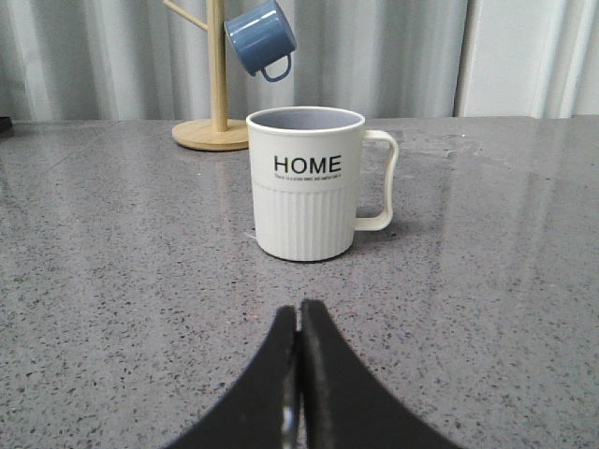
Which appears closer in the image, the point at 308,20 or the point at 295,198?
the point at 295,198

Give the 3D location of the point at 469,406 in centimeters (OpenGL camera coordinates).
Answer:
(7.8, -8.7, -21.1)

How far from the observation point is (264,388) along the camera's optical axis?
0.251 ft

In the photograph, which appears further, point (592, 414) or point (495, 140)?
point (495, 140)

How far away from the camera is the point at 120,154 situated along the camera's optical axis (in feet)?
1.87

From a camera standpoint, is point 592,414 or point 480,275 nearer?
point 592,414

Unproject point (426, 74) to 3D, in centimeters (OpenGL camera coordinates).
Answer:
(21.4, 23.0, -76.3)

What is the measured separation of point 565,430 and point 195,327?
0.609 feet

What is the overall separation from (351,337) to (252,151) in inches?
5.55

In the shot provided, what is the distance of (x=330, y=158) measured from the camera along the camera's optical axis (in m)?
0.30

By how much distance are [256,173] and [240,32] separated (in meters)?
0.30

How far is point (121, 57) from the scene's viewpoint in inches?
28.10

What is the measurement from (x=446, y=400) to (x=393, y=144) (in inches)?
6.93

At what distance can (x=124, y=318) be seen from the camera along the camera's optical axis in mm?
269

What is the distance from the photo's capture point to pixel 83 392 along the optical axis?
0.714ft

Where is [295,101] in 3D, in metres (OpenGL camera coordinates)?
(-0.002, 0.190, -0.779)

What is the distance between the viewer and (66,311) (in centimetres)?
27.5

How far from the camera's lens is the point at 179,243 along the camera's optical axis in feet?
1.17

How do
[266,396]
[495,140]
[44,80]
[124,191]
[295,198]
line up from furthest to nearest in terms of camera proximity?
1. [44,80]
2. [495,140]
3. [124,191]
4. [295,198]
5. [266,396]

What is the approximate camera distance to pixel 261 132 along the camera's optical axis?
29.8 centimetres

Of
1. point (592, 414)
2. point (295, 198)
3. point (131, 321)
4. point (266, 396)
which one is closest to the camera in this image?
point (266, 396)

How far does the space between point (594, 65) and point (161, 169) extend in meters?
0.69

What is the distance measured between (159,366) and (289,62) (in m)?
0.46
